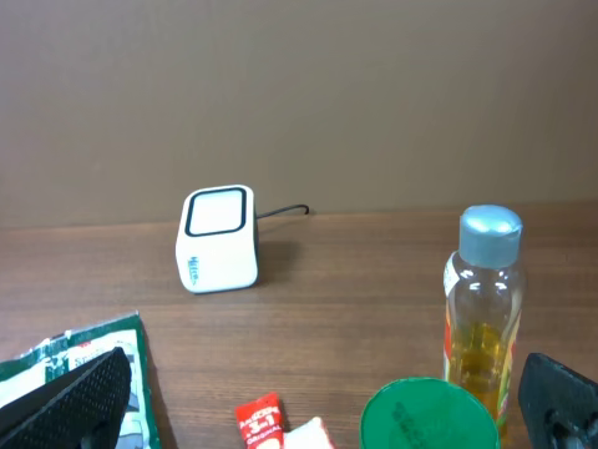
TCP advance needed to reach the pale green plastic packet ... 22.7 cm
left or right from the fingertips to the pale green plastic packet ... Left
